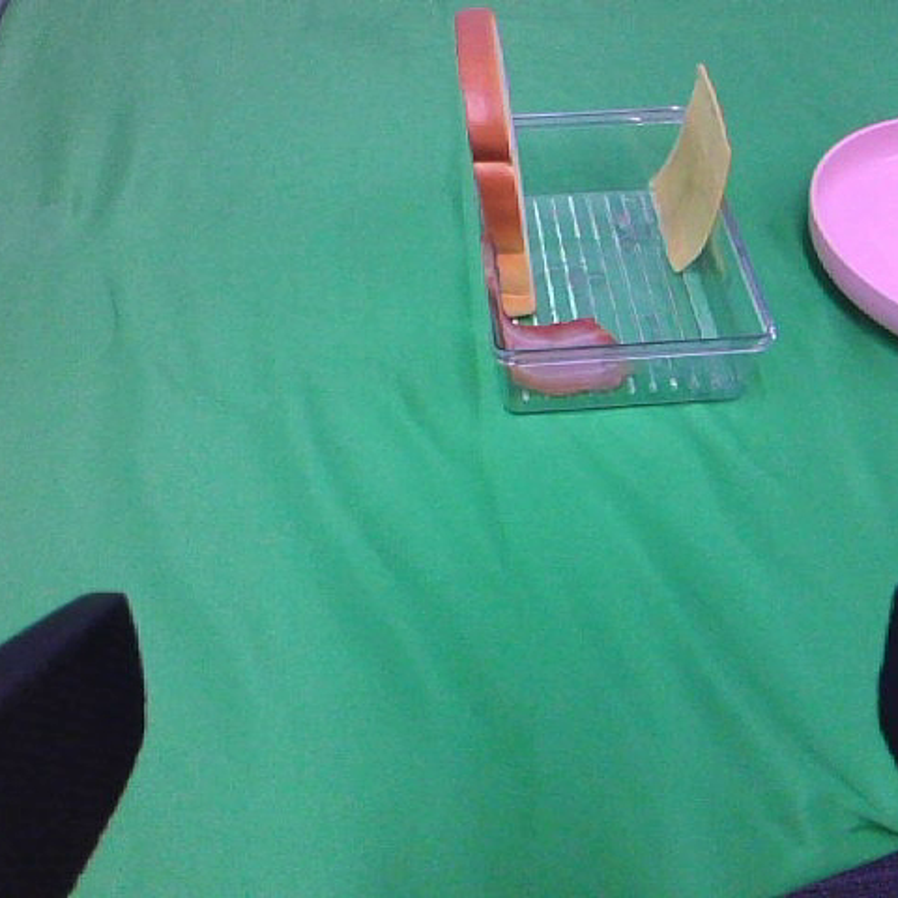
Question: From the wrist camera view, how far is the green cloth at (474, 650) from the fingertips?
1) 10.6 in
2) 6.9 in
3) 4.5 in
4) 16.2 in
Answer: 1

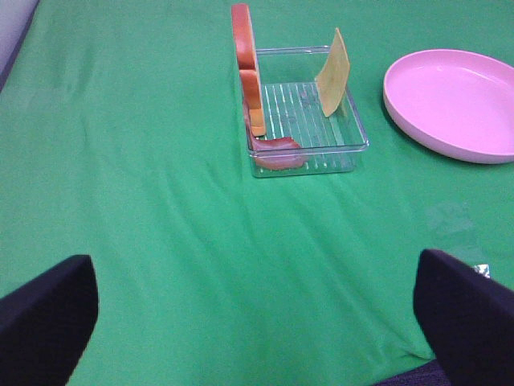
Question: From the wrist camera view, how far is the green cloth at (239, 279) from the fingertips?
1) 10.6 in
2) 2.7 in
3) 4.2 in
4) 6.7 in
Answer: 1

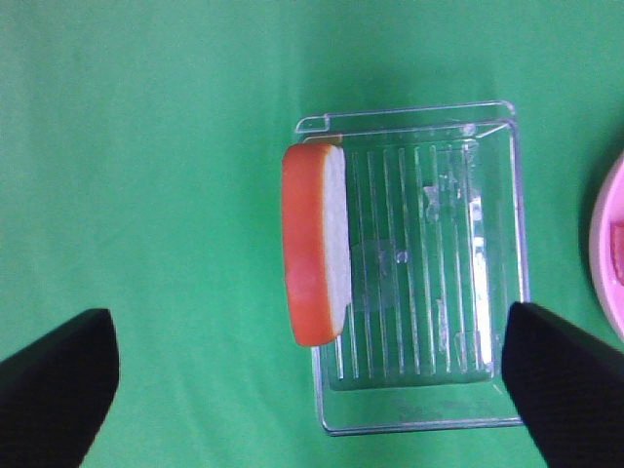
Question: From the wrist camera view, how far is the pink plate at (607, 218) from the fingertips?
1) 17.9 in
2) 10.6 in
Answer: 2

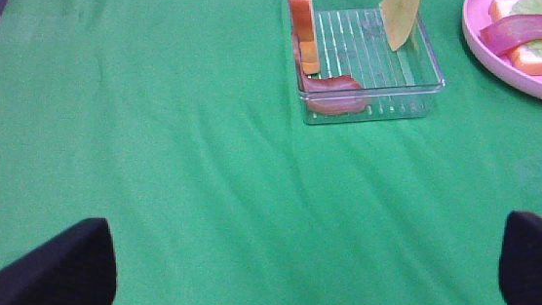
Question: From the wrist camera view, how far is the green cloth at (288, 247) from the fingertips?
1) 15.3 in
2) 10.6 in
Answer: 2

